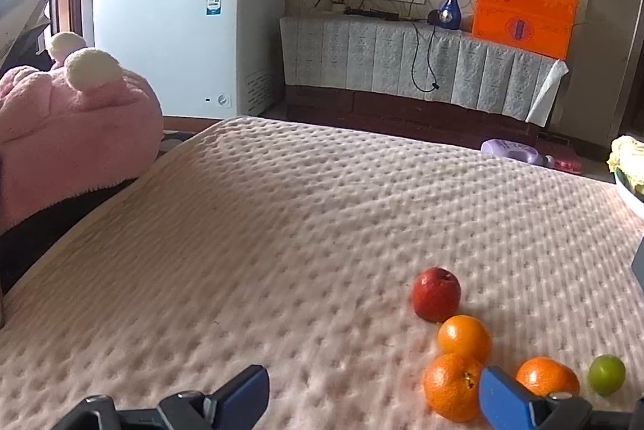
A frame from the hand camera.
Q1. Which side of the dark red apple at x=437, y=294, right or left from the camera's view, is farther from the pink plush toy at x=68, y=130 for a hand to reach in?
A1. right

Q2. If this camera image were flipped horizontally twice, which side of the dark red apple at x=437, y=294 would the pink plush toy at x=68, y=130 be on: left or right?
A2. left

